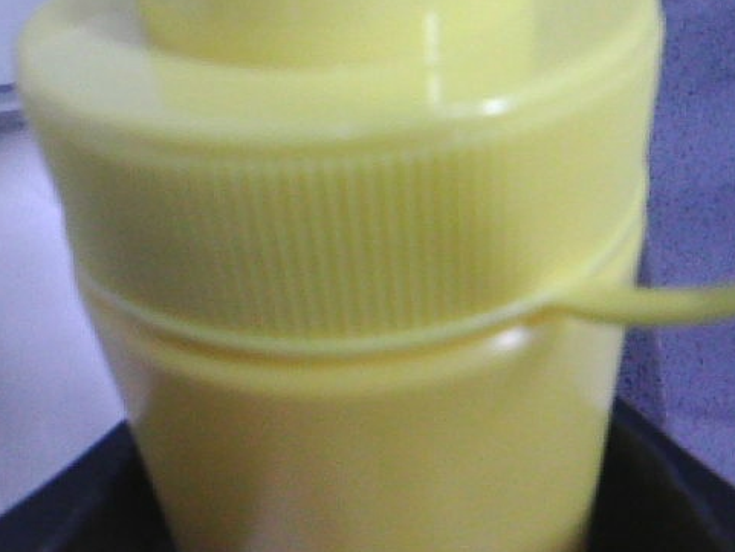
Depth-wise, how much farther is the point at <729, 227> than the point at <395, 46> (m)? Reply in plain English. By about 0.321 m.
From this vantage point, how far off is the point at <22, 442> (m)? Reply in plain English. Estimated at 0.212 m.
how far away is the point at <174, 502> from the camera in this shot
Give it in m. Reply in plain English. 0.087 m, roughly.
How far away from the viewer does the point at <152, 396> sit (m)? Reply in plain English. Estimated at 0.074 m.
